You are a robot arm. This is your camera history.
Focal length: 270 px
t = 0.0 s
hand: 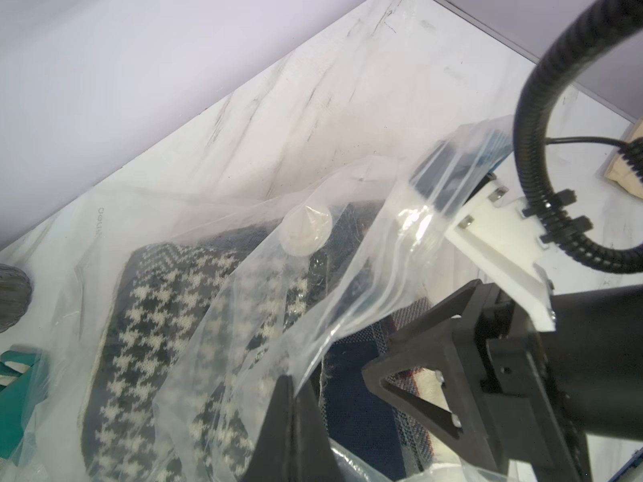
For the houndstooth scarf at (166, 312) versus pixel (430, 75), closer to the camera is the houndstooth scarf at (166, 312).
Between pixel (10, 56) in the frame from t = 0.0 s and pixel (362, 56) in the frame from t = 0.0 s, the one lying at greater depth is pixel (362, 56) in the frame from t = 0.0 s.
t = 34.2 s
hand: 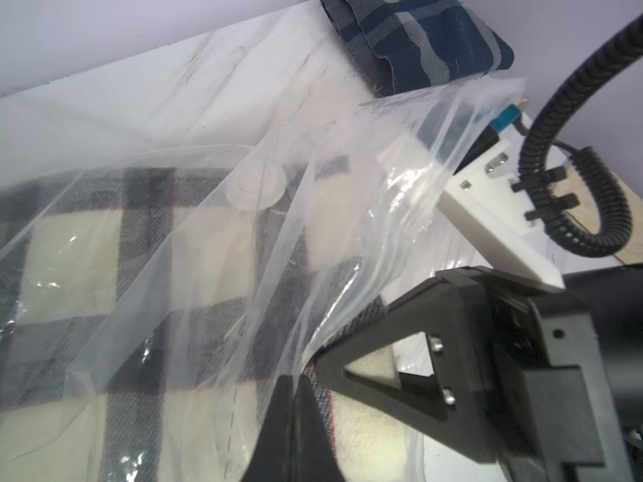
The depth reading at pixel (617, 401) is 10.2 cm.
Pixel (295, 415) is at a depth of 7.5 cm.
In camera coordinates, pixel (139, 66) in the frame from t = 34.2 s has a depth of 36.6 cm.
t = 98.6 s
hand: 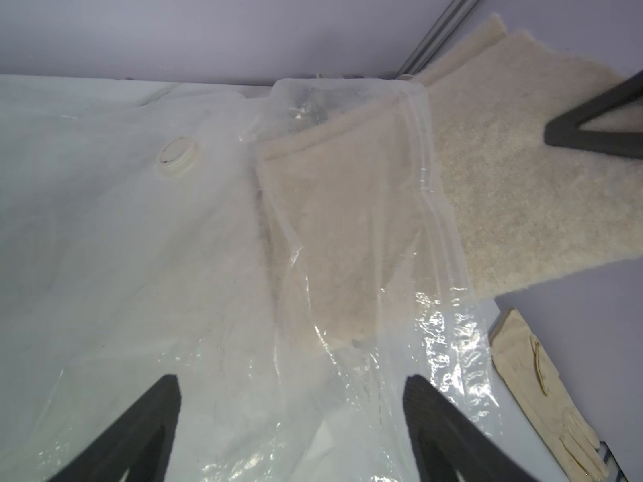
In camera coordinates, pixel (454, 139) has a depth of 26.6 cm.
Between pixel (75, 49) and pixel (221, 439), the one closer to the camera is pixel (221, 439).
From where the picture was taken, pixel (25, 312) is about 20.0 cm away.
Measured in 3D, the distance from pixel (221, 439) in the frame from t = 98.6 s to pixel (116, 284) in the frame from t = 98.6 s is 16.4 cm.
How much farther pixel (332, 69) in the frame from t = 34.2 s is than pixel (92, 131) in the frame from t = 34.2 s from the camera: 12.8 cm.
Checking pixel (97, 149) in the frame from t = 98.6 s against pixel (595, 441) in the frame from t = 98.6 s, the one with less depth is pixel (97, 149) in the frame from t = 98.6 s.
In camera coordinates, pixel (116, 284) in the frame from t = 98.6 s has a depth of 23.8 cm.
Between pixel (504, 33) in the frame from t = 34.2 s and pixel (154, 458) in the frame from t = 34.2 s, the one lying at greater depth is pixel (504, 33) in the frame from t = 34.2 s.
